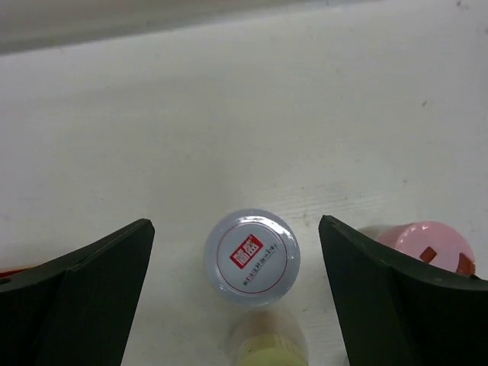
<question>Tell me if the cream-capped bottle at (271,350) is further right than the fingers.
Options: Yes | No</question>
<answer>Yes</answer>
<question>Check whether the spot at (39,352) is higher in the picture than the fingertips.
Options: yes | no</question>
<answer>no</answer>
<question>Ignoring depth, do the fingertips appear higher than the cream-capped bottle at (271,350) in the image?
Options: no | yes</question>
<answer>yes</answer>
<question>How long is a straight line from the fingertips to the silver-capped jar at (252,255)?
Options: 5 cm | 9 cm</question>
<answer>5 cm</answer>
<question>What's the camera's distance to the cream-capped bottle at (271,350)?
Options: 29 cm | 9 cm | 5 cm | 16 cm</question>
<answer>16 cm</answer>
